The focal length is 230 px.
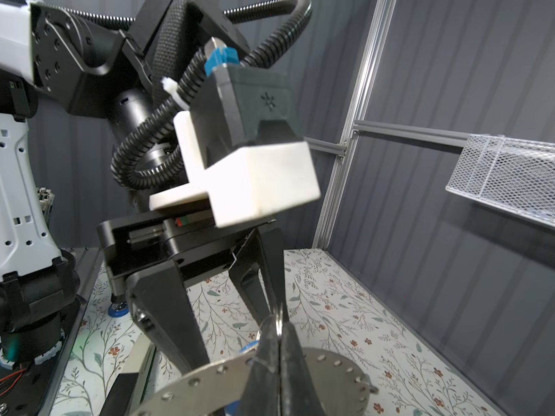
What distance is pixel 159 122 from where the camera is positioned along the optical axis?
104mm

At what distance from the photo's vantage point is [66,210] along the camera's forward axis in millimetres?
596

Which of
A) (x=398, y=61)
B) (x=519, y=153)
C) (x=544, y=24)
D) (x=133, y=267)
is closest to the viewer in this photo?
(x=133, y=267)

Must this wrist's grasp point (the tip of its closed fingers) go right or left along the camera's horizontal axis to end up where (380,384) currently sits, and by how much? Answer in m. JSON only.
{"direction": "right", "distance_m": 0.196}

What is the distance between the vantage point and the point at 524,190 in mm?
373

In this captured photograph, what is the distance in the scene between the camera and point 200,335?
118mm

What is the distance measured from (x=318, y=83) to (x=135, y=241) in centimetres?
76.8

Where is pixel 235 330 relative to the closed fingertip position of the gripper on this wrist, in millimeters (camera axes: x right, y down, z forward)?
(-88, 191, 401)

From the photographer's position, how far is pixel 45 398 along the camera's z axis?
0.327 m

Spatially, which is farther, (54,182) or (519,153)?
(54,182)

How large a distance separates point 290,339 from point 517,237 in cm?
60.7

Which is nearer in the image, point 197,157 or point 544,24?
point 197,157

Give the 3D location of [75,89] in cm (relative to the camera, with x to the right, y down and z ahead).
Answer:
(-14.0, -7.7, 16.1)

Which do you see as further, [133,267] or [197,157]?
[133,267]

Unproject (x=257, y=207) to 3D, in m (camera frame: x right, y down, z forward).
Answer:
(-0.006, 0.000, 0.068)

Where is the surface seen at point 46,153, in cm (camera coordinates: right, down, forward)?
(-53.6, -12.0, 54.4)

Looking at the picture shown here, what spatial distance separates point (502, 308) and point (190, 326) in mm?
639

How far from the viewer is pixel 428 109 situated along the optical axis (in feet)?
2.001

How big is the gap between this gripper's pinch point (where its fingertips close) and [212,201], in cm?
5.7

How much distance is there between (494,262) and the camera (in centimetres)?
49.1

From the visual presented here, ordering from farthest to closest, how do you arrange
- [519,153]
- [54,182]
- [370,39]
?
1. [370,39]
2. [54,182]
3. [519,153]

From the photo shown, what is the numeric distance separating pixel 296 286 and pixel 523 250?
50.2 cm

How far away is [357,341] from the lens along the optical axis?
1.761 ft

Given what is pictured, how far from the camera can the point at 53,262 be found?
1.114 ft

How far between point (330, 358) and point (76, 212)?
73.6 cm

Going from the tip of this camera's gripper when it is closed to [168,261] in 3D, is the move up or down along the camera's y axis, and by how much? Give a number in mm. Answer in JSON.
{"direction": "up", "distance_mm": 24}

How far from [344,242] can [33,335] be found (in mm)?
816
